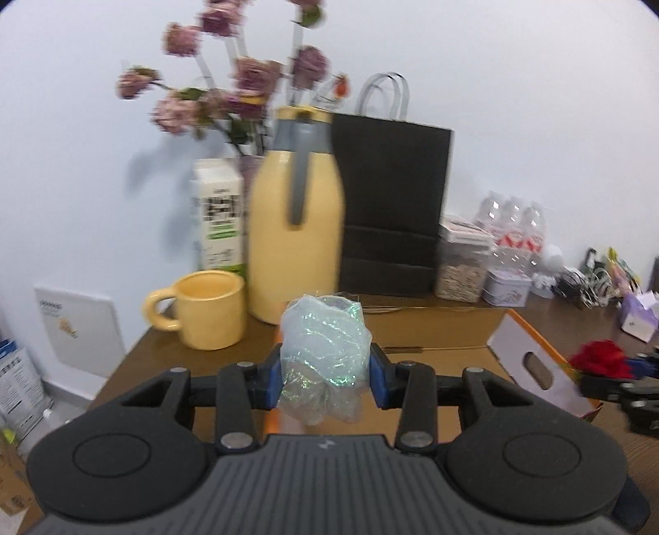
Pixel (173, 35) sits 0.330 m from the camera.
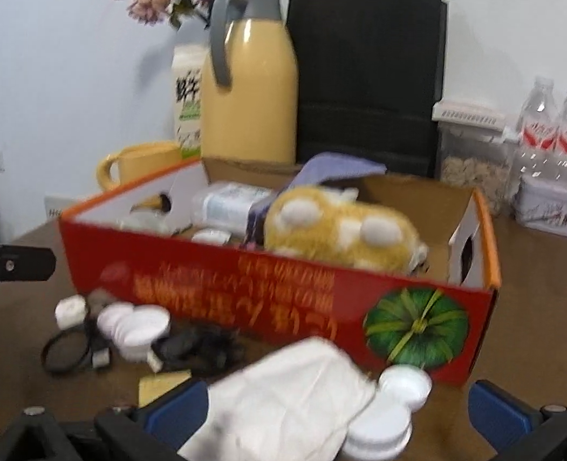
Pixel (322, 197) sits 0.253 m from the camera.
